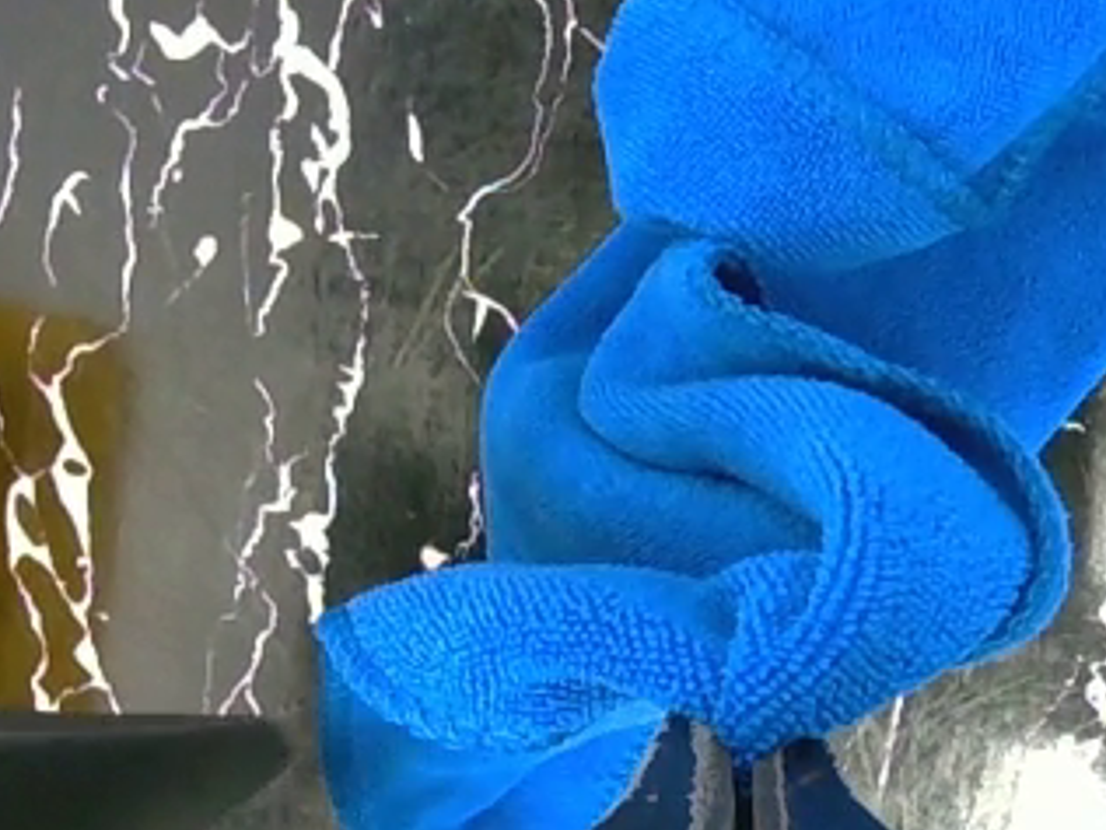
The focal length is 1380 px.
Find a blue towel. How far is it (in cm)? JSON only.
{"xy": [981, 89], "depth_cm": 20.6}
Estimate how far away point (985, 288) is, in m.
0.222
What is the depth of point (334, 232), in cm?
31.4
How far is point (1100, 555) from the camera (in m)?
0.289
